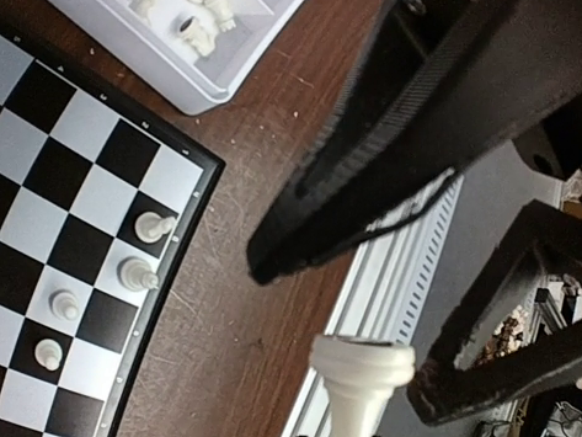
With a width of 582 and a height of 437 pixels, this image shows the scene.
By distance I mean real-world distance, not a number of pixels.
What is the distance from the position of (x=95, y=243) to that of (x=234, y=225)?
10.6 centimetres

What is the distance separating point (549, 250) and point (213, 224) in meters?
0.23

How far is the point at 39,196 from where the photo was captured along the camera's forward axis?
201mm

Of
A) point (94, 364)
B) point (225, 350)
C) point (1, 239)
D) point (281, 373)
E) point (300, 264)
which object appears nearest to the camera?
point (300, 264)

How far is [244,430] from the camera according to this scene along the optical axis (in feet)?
0.98

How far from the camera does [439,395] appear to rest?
0.09 m

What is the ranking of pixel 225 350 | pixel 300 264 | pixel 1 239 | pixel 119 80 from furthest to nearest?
pixel 225 350 → pixel 119 80 → pixel 1 239 → pixel 300 264

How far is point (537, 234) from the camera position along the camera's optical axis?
10.9cm

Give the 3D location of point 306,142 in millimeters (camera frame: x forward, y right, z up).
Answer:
(340, 13, 63)

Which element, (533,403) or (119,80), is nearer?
(119,80)

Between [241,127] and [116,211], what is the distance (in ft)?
0.38

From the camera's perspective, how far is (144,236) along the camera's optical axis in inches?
9.30

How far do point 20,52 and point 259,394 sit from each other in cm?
29.2

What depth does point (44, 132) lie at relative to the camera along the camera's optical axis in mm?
202

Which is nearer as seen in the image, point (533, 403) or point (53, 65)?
point (53, 65)

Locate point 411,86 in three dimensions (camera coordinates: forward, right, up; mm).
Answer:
(56, 17, 19)

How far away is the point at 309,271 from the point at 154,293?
0.14 m

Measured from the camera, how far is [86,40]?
22.7cm

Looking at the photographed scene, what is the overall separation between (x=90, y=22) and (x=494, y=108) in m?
0.25

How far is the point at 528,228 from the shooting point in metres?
0.11

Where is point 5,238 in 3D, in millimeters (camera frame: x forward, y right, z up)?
(189, -155, -8)

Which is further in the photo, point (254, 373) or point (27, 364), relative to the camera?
point (254, 373)

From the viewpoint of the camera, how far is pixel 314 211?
0.06 metres
